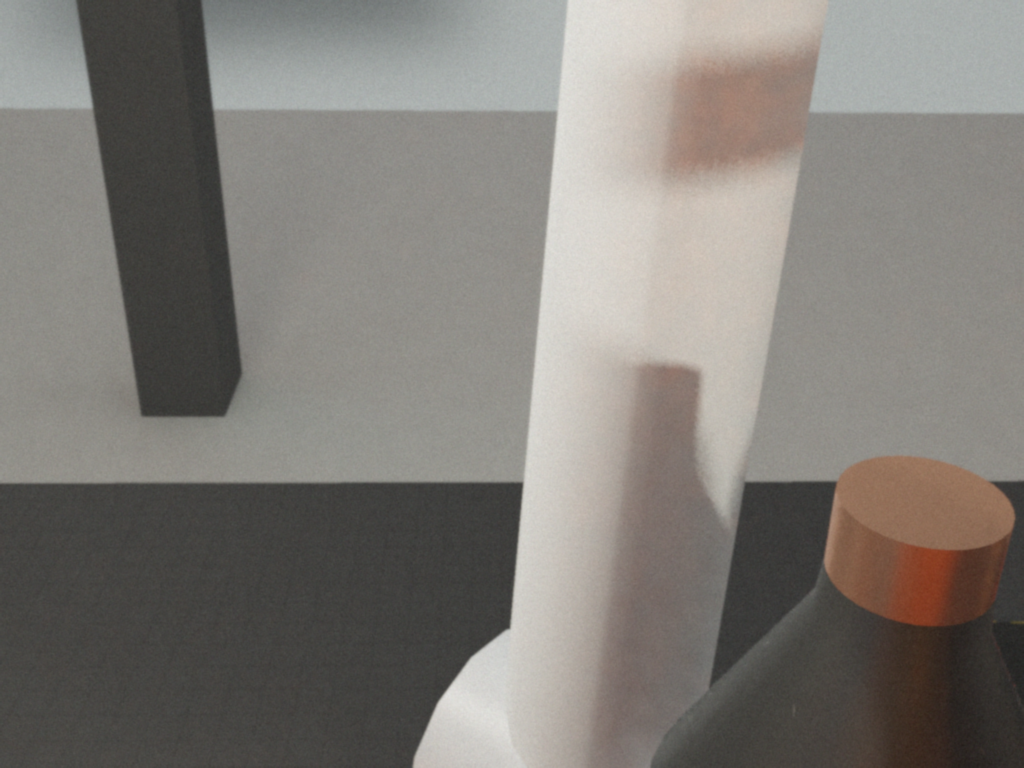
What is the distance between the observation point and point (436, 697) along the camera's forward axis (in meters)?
0.604

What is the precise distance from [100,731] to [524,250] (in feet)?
9.108

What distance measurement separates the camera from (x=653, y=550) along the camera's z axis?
1.126 feet

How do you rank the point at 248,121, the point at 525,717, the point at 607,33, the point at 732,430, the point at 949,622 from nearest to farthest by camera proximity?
the point at 949,622 → the point at 607,33 → the point at 732,430 → the point at 525,717 → the point at 248,121

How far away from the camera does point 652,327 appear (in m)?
0.316

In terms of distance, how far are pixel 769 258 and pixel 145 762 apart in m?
0.407

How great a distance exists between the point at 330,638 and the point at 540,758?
284 mm

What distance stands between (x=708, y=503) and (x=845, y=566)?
0.137 m

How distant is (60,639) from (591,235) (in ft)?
1.502

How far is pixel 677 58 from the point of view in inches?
11.38

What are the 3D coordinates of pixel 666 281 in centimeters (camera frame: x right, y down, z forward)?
(4.1, -2.7, 31.1)

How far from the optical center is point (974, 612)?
20.2 cm

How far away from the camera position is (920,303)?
117.82 inches

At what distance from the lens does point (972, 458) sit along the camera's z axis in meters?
2.319

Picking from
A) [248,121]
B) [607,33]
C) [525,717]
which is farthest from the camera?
[248,121]

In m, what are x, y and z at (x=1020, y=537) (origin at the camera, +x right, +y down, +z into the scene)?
(0.319, 0.096, 0.736)

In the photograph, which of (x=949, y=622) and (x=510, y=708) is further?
(x=510, y=708)

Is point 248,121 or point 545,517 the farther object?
point 248,121

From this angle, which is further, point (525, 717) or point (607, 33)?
point (525, 717)

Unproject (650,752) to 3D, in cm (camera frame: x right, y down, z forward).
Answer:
(4.4, 11.8, 37.5)

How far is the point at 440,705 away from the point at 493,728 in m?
0.022

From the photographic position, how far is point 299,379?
258.8 cm

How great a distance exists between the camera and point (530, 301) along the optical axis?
2.978 metres
